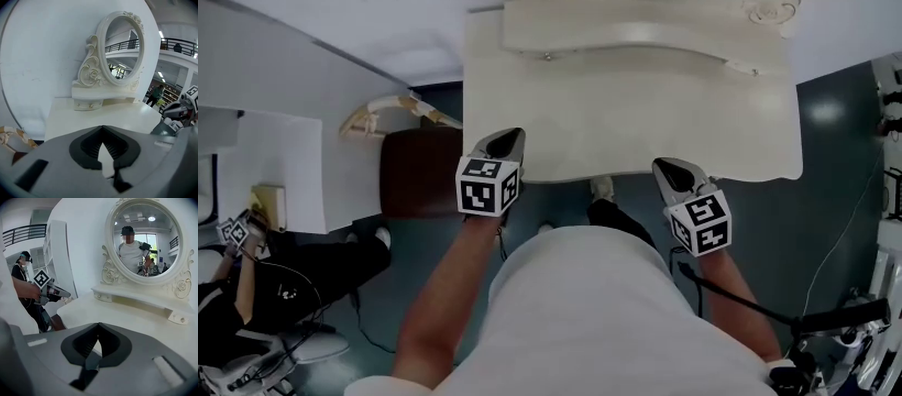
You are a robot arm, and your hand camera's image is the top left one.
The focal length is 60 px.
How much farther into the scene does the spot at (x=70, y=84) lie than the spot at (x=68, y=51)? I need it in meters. 0.111
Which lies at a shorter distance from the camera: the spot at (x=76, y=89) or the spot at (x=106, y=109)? spot at (x=76, y=89)
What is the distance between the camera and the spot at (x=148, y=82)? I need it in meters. 0.884
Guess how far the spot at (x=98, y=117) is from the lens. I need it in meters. 0.319
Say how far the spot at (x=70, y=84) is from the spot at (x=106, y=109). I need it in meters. 0.305
